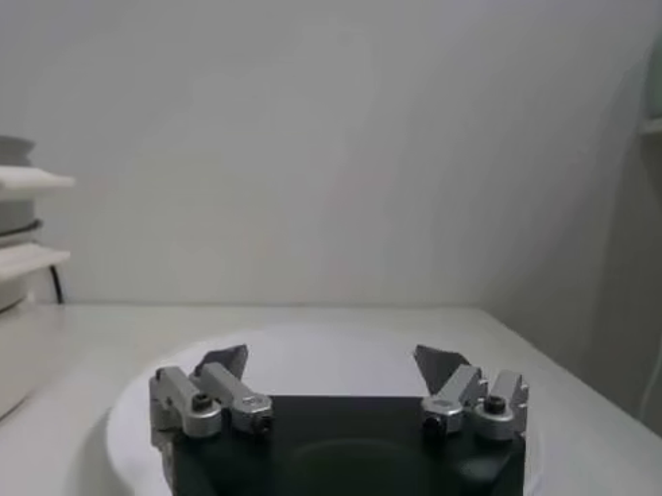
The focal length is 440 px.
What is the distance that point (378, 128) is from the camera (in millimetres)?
624

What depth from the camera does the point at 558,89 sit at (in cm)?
63.1

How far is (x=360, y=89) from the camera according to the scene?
61.3cm

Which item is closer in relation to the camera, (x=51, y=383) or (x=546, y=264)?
(x=51, y=383)

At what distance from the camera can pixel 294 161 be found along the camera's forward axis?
625mm

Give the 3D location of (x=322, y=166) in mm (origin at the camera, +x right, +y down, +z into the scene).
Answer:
(-12, -116, 628)

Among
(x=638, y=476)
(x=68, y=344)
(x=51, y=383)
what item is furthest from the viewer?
(x=68, y=344)

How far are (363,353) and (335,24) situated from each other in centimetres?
43.4

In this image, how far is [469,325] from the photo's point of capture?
23.65 inches

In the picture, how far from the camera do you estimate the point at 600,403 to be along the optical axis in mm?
404

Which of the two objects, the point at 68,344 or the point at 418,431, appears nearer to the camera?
the point at 418,431

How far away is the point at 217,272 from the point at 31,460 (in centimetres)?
37.1

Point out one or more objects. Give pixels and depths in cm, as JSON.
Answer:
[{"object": "plate", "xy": [321, 353], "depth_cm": 45.4}]

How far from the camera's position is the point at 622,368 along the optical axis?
72.0cm

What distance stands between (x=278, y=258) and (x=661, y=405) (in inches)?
22.83

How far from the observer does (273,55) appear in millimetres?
599

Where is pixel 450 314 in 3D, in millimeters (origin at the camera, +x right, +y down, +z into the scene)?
(173, 96, 645)

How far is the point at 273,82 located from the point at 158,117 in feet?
0.55
